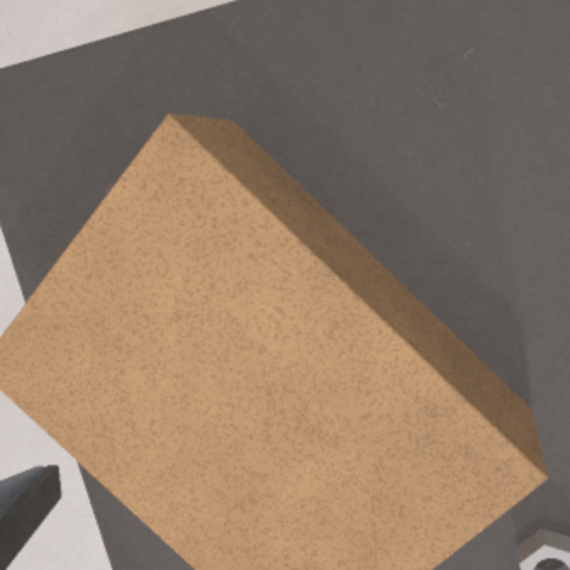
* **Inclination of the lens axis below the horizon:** 70 degrees
